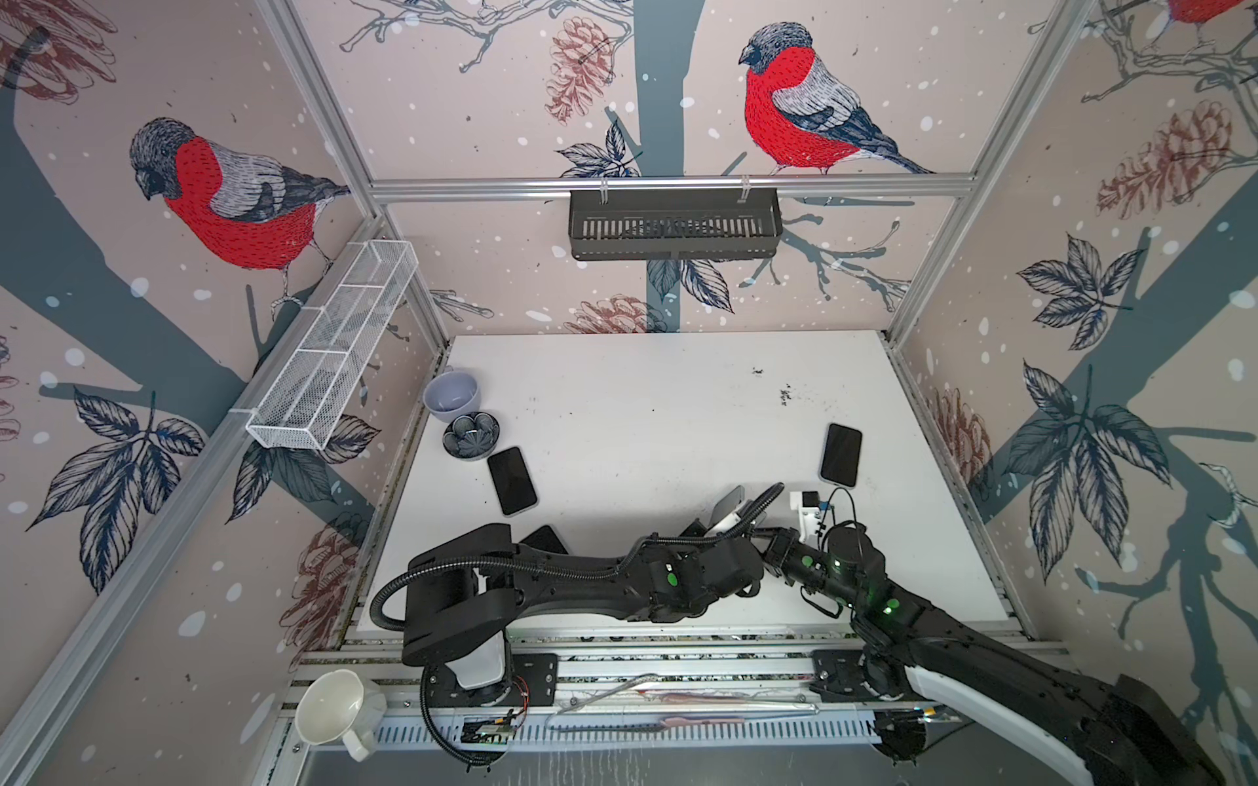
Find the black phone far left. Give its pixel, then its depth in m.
(516, 492), 0.958 m
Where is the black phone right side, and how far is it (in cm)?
(848, 440), 105.2 cm
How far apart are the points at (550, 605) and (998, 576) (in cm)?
88.6
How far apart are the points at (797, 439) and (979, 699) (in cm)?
54.9
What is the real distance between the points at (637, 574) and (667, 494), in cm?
41.7
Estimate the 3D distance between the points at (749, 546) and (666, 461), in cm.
40.2
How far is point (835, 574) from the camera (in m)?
0.655
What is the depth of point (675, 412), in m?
1.099
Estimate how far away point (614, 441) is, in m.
1.036
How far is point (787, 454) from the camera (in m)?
1.013
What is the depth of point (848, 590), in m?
0.672
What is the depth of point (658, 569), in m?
0.577
